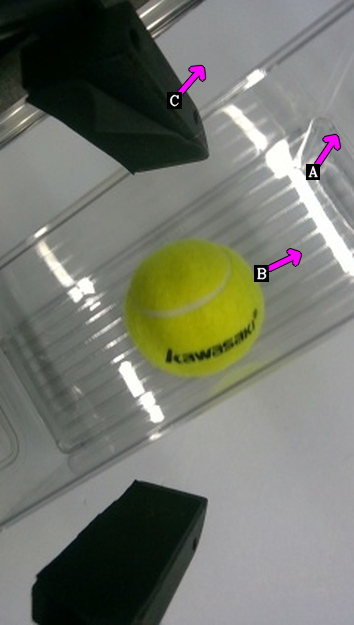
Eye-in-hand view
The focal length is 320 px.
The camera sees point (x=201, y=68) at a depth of 19cm.
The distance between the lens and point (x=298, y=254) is 18cm.
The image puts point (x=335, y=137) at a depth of 18cm.
